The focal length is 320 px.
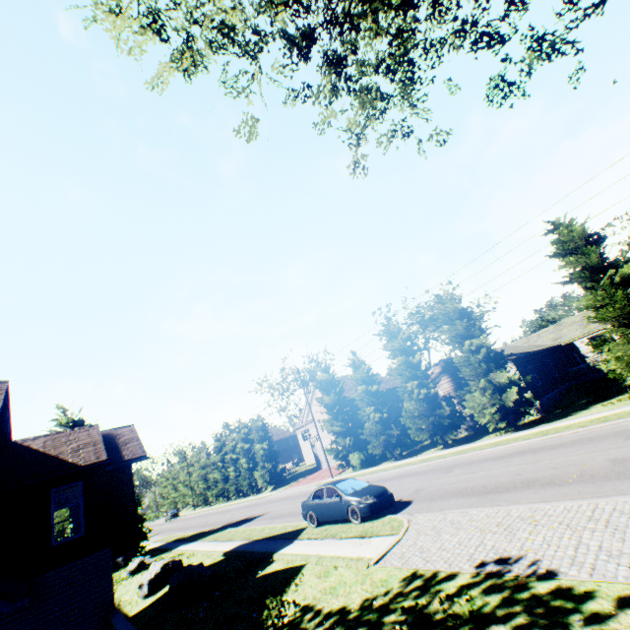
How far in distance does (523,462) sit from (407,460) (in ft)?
44.4

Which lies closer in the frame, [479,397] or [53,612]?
[53,612]

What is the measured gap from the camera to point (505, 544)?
7.11 m

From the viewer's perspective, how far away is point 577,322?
31516 mm

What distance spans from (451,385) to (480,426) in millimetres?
4302

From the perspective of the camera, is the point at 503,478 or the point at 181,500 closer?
the point at 503,478

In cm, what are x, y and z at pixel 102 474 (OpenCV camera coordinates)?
(-951, 717, 1412)

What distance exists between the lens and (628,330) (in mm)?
16672

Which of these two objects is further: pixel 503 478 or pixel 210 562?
pixel 210 562

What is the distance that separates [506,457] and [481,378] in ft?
22.8

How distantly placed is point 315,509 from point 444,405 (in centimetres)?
1396

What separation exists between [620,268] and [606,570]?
1801 cm

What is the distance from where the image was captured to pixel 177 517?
64.8 metres

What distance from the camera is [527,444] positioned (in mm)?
16203

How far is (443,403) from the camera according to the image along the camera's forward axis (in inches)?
953

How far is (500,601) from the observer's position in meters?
5.43

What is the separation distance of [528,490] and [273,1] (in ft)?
53.4

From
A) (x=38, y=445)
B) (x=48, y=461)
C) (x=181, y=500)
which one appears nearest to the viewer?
(x=48, y=461)

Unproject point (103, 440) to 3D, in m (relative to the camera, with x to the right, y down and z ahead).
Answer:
(-10.83, 6.44, 16.16)

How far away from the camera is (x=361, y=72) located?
49.8 feet

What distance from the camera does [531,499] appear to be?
9.10m

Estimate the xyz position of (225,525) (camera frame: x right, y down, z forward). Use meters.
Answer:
(-7.81, 18.42, 27.61)

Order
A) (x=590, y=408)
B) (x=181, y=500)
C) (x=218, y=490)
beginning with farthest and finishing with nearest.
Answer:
(x=181, y=500) → (x=218, y=490) → (x=590, y=408)
